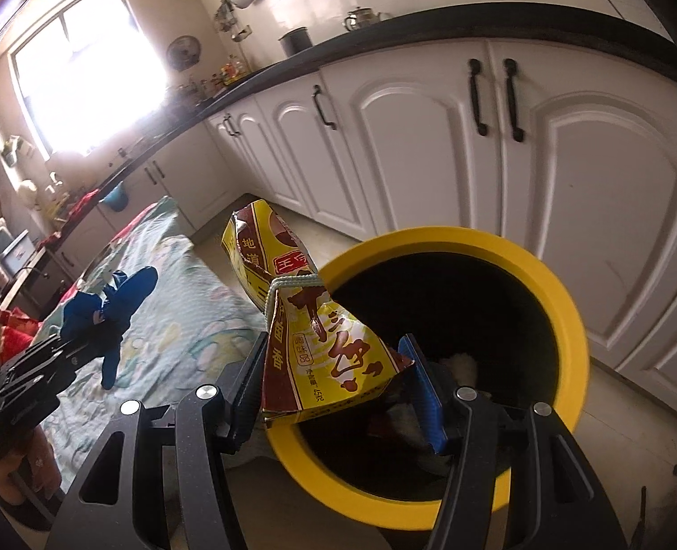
Query: Judging from the image, how far is the spot at pixel (507, 102) from the bin at (566, 309) in millimetres? No need to be exact. Spell it out.
Result: two hundred ninety-six millimetres
Query: Depth reading at the bin at (566, 309) in millimetres? No need to be exact. Spell it out.
Result: one hundred sixty-three millimetres
Query: camera to the spot at pixel (383, 351) distance pls
Report lengths in millimetres. No need to be exact. Spell it out.
Result: eighty-nine millimetres
Query: Estimate the distance between the camera and the spot at pixel (367, 177). Report lengths in millimetres. No need to be exact. Spell it out.
Result: six hundred eighty-three millimetres
Query: Give me the range from the camera to the spot at pixel (375, 254). Report lengths in millimetres. No need to be exact. Spell it out.
Result: two hundred eighty-seven millimetres
